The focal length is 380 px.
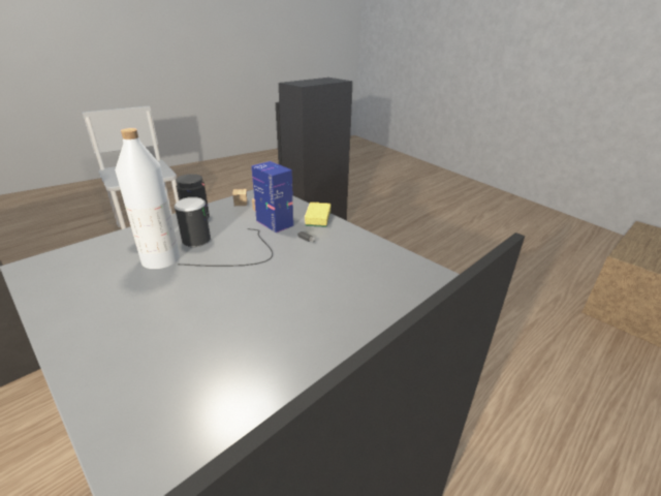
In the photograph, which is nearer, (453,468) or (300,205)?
(300,205)

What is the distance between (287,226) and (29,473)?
1.315 metres

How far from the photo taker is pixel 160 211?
0.851 metres

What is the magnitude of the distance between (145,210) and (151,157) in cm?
11.3

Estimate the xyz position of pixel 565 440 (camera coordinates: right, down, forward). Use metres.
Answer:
(0.925, 0.758, 1.512)

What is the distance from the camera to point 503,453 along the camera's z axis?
146.4 centimetres

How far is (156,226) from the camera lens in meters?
0.857

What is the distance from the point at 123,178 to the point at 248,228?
0.358 metres

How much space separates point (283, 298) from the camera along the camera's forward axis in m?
0.820

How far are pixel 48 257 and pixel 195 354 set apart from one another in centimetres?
54.6

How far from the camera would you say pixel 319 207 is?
44.97 inches

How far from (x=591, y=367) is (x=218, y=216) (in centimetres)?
184.9

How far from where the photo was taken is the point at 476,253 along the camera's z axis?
8.895ft

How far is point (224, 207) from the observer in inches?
47.33

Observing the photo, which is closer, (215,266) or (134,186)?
(134,186)

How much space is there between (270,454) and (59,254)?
0.839 metres

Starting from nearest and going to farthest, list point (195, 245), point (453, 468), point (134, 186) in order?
point (134, 186)
point (195, 245)
point (453, 468)

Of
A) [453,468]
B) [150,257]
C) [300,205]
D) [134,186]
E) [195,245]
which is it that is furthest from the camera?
[453,468]

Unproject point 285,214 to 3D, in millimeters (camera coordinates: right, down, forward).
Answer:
(-124, -93, 1060)

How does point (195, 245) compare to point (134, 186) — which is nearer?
point (134, 186)

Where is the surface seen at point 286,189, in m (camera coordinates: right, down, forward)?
(-0.117, -0.156, 1.028)

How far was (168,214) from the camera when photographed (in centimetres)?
87.9

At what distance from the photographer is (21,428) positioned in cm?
151.5
